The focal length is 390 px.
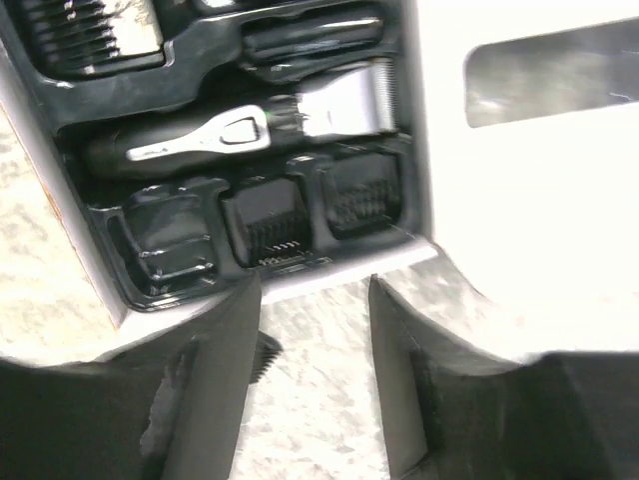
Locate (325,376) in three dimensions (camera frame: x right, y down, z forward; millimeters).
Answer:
(-1, 127, 361)

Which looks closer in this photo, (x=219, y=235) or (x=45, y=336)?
(x=219, y=235)

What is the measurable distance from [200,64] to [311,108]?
6.1 cm

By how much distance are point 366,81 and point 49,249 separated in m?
0.24

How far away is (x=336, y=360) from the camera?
0.36 metres

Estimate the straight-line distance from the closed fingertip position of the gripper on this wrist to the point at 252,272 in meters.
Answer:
0.10

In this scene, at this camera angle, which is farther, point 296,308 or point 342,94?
point 296,308

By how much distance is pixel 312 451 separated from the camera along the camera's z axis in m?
0.40

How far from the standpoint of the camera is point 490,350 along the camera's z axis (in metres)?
0.39

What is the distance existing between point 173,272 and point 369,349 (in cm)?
19.7

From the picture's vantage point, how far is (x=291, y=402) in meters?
0.36

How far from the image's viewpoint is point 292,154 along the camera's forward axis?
0.23 m

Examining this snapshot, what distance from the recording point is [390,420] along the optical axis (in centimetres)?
9.0

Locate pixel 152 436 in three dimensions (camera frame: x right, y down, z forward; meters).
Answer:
(-0.027, 0.031, 0.061)

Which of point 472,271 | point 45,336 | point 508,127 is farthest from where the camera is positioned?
point 45,336

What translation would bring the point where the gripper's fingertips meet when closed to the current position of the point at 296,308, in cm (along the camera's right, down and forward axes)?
(-2.0, 4.0, 17.6)

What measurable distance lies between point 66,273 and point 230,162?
153mm

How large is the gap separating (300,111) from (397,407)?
0.18 meters

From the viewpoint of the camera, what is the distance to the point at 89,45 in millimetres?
187

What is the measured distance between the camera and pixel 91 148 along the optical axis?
0.694 ft

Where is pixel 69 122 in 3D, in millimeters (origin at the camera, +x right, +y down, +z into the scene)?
(-128, -57, 193)

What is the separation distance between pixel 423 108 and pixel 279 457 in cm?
35.3

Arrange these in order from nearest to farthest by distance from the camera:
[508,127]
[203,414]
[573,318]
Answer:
[203,414] < [508,127] < [573,318]

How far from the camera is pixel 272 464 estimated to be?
392 mm

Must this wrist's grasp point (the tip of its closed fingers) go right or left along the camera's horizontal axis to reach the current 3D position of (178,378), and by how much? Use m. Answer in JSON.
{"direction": "left", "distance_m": 0.020}

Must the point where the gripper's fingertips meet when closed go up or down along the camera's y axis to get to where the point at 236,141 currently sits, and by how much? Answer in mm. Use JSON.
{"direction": "up", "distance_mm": 71}

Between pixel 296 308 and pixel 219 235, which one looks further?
pixel 296 308
